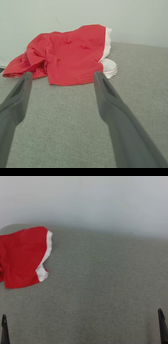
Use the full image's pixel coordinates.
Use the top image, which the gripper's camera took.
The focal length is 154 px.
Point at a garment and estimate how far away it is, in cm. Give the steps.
Pixel: (65, 55)
Opposite edges: (6, 67), (110, 50)
Span in pixels = √((110 − 6)² + (67 − 50)²) = 105 px
True span ≈ 26.2 cm
Distance from the camera = focal length × true span ÷ span in pixels = 154 × 26.2 ÷ 105 = 38.4 cm
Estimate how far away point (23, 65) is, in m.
0.36
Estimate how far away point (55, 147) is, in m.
0.21
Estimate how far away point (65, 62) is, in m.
0.37
